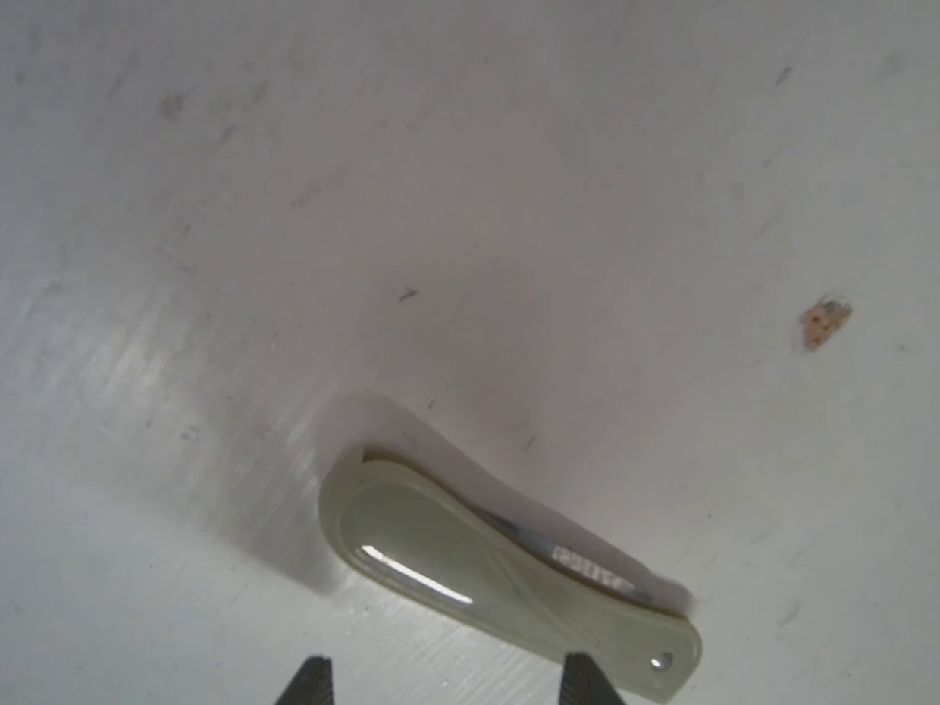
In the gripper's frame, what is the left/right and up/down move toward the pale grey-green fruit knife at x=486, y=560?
right 1.6 cm and up 0.8 cm
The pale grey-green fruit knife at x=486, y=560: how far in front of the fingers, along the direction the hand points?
1.3 cm
